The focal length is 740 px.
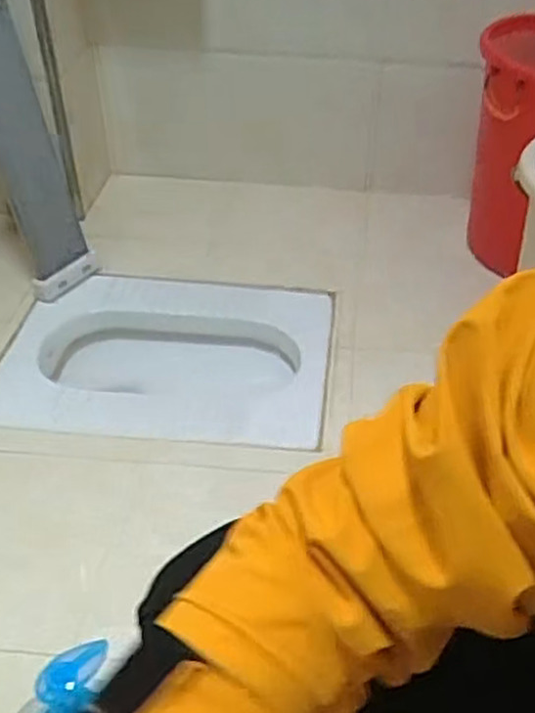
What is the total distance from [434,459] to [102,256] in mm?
1321

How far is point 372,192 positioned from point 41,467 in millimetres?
929

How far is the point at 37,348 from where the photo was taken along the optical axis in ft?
4.11

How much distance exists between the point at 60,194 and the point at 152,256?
0.22 metres

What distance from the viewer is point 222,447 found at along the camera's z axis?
1077 millimetres

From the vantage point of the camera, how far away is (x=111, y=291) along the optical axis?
4.373 feet

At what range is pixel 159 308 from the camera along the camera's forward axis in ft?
4.38

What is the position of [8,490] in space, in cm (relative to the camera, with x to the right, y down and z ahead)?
(-34.7, 18.2, 102.1)

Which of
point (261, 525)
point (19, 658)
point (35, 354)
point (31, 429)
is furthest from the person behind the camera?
point (35, 354)

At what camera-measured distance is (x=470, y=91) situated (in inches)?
59.76

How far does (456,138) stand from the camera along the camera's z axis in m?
1.60

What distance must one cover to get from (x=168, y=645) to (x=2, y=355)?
1032 mm

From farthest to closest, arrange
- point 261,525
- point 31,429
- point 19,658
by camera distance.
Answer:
point 31,429
point 19,658
point 261,525

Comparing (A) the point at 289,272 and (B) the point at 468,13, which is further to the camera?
(A) the point at 289,272

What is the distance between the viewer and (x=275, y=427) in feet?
3.97

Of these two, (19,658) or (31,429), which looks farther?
(31,429)

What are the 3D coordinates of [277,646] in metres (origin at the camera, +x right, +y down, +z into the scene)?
(0.004, 0.114, 0.286)

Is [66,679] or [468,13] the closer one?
[66,679]

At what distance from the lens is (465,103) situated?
1.54m

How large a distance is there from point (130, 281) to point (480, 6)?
0.82 m

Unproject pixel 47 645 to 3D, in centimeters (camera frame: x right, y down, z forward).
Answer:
(-27.5, 36.3, 93.8)

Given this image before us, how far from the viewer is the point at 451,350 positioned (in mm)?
265

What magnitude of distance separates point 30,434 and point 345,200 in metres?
0.82
